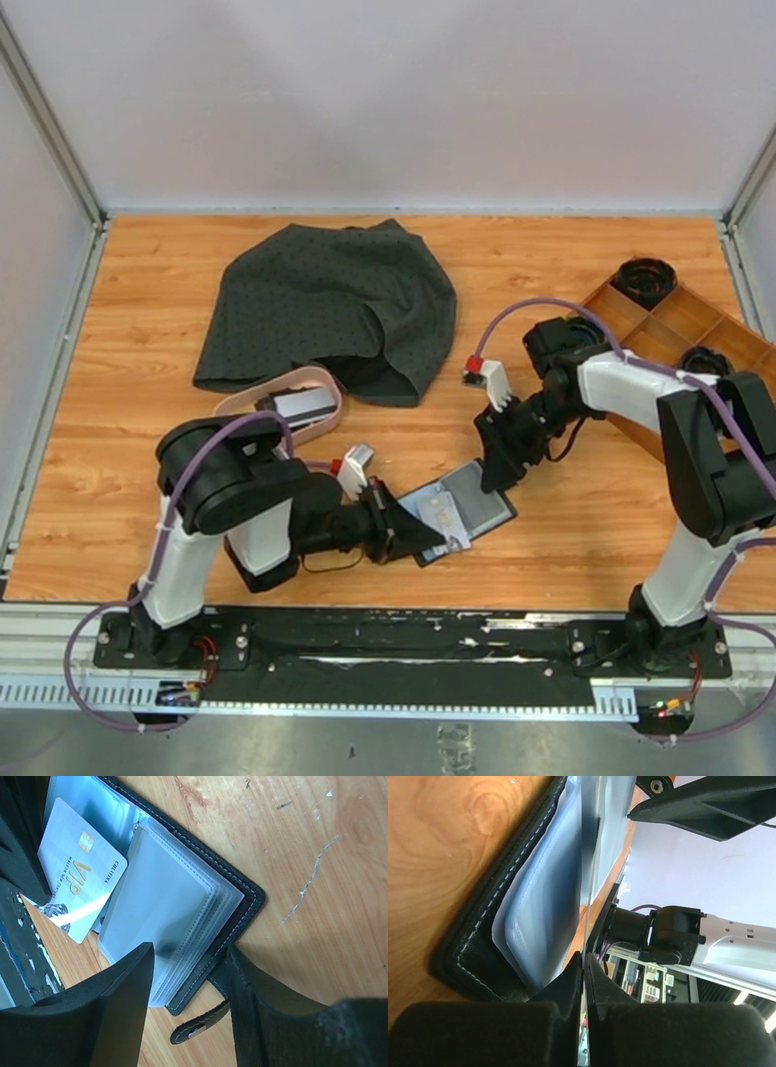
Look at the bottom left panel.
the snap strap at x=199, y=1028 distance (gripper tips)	5.1 centimeters
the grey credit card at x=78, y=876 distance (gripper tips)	8.3 centimeters
